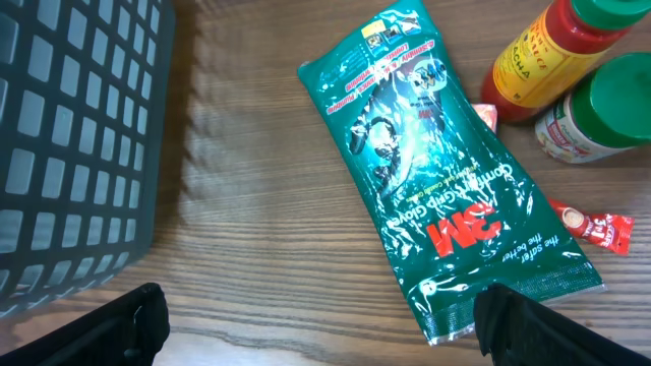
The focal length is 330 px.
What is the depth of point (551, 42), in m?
0.213
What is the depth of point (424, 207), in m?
0.289
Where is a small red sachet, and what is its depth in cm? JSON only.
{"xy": [604, 229], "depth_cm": 28.4}
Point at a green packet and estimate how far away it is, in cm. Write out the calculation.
Position in the image: (471, 230)
Endpoints: (376, 225), (501, 143)
Apparent size = sqrt((501 - 376)**2 + (225 - 143)**2) = 149 px
True size ~ 12.6 cm
Distance = focal length * true size / apparent size = 330 * 12.6 / 149 = 27.9 cm
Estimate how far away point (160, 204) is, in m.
0.359
